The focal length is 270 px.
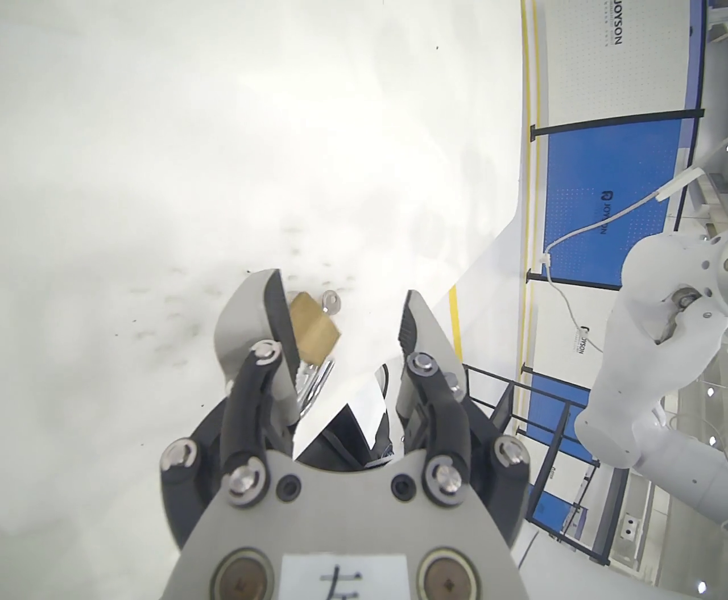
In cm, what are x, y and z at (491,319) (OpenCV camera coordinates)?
(131.8, 18.3, 259.4)

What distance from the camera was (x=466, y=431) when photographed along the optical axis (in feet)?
0.23

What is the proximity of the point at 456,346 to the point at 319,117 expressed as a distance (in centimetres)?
216.3

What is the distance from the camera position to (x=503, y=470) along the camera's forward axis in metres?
0.07

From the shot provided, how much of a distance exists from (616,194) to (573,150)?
508 millimetres

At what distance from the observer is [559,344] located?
10.847ft

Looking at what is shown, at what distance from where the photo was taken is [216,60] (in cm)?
12.3

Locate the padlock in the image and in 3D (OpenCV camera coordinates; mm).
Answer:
[314, 337], at (-26, 25, 179)

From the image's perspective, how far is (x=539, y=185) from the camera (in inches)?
99.64

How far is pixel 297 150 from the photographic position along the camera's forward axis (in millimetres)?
163

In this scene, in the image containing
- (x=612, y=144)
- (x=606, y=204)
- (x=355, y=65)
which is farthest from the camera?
(x=606, y=204)

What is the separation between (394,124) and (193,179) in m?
0.17

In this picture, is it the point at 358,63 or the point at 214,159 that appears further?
the point at 358,63

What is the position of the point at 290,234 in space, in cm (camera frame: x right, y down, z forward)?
(-4.0, -4.1, 17.1)

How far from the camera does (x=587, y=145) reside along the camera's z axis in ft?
6.92

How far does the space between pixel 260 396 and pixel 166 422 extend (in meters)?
0.11

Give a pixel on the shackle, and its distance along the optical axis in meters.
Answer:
[314, 382], 0.206 meters

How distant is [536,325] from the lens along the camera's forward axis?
3401 millimetres

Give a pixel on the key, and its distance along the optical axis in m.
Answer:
(332,301), 0.205 m
